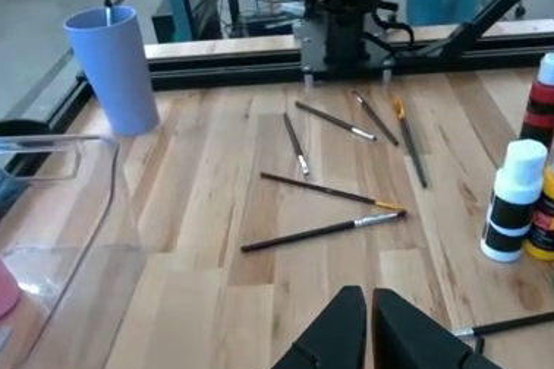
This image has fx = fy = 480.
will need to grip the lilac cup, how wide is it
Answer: 6.7 cm
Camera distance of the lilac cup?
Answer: 52.0 cm
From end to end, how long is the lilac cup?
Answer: 14.6 cm
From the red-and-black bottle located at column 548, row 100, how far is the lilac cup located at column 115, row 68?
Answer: 45.6 cm
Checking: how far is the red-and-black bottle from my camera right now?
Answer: 45.8 cm
